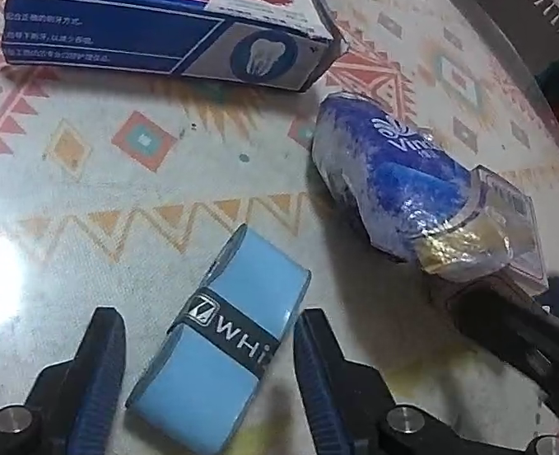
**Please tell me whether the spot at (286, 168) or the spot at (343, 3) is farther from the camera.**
the spot at (343, 3)

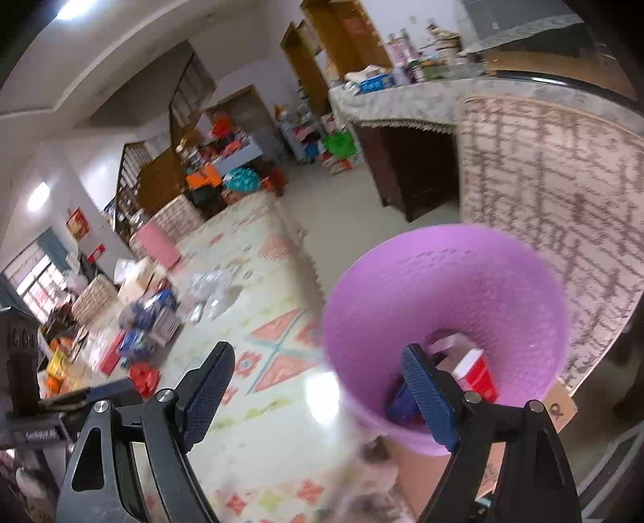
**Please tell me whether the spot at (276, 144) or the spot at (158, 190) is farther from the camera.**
the spot at (276, 144)

